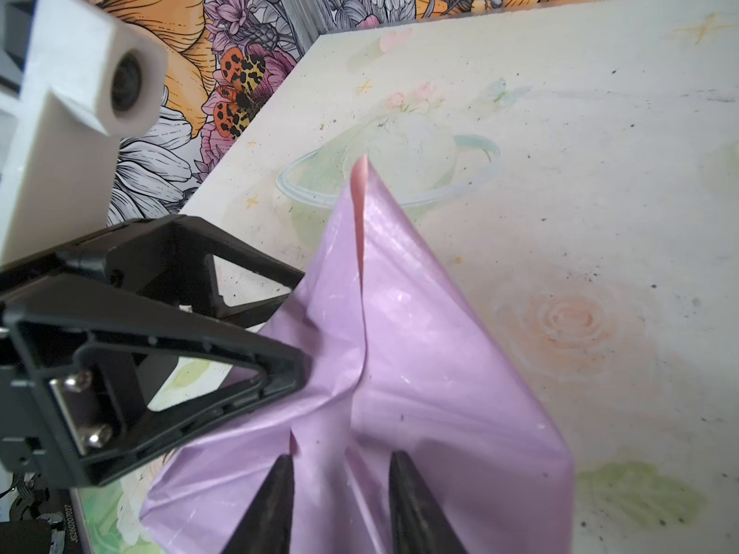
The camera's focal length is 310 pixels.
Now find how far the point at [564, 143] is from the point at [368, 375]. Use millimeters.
Around 287mm, point to point.

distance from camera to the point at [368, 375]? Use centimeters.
Estimated at 9.9cm.

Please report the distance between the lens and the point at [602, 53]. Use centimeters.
32.4cm from the camera.

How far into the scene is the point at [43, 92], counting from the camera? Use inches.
I'd say 3.3in.

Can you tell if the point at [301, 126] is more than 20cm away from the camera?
yes

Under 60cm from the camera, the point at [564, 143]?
yes

